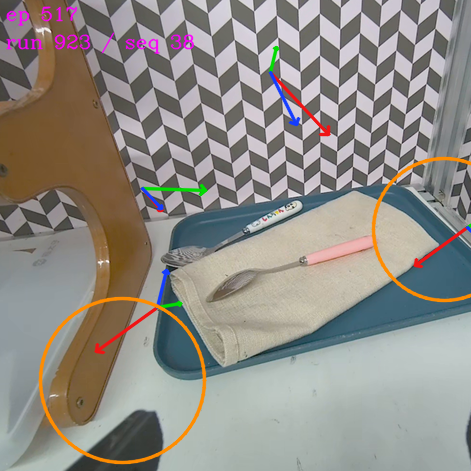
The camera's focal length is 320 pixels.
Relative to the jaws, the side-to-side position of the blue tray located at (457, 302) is 6.2 inches right.
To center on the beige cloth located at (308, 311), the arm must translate right.
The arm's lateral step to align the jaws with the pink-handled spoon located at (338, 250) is 2.1 inches right.
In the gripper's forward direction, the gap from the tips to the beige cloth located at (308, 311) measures 6.2 inches.
